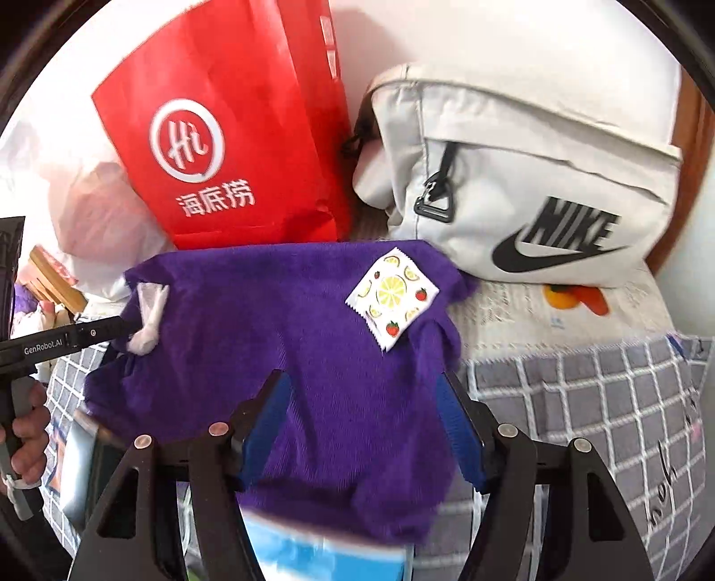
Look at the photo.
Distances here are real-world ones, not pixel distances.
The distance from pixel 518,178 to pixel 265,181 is 20 centimeters.
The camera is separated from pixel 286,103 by 15 centimeters.
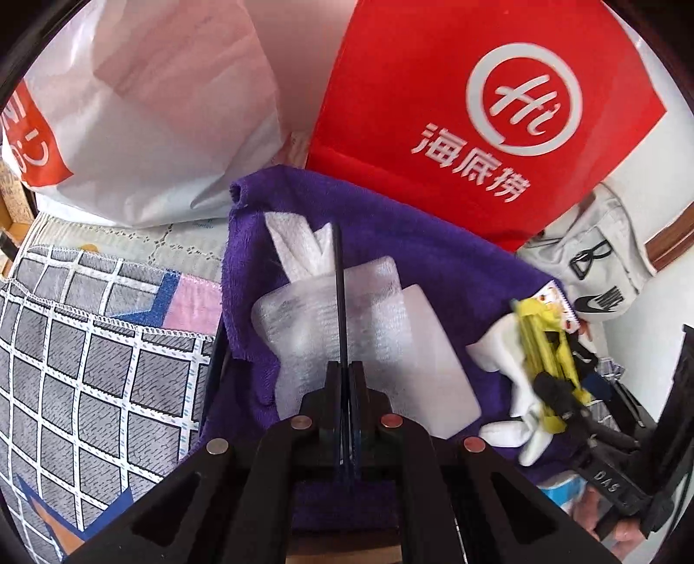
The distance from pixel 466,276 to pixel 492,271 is 3 centimeters.
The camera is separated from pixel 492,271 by 23 centimeters.
